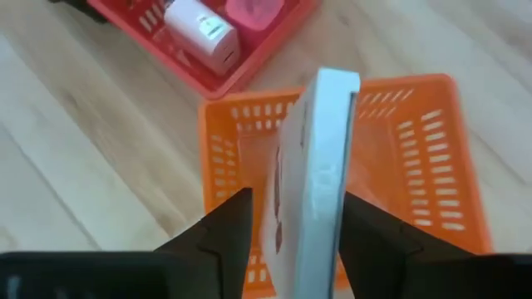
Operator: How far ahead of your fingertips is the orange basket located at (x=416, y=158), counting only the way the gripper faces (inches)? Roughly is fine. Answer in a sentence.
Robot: The approach depth from the fingertips to the orange basket located at (x=416, y=158) is about 3 inches.
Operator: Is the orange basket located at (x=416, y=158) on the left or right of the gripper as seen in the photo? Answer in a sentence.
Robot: With the gripper as reference, the orange basket located at (x=416, y=158) sits to the right.
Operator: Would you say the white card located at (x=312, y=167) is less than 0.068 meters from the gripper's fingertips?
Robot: Yes.
